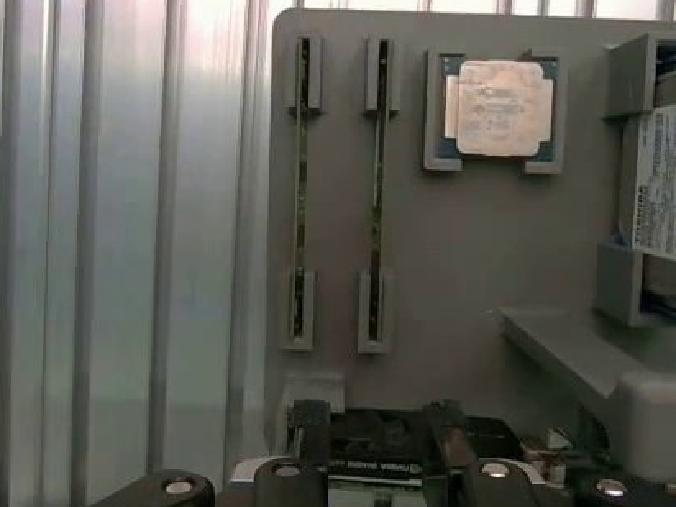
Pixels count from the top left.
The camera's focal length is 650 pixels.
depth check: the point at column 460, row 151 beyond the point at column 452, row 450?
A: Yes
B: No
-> A: Yes
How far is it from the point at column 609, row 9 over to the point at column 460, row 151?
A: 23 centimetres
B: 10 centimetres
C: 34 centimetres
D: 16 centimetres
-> B: 10 centimetres
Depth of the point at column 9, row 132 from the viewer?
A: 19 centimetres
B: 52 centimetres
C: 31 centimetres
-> C: 31 centimetres
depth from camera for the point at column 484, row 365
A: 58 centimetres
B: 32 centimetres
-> B: 32 centimetres
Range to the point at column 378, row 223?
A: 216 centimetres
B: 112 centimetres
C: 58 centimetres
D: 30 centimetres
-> D: 30 centimetres
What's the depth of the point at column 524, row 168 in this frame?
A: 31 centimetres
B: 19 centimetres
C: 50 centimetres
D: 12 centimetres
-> A: 31 centimetres
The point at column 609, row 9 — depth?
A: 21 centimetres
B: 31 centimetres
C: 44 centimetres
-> B: 31 centimetres
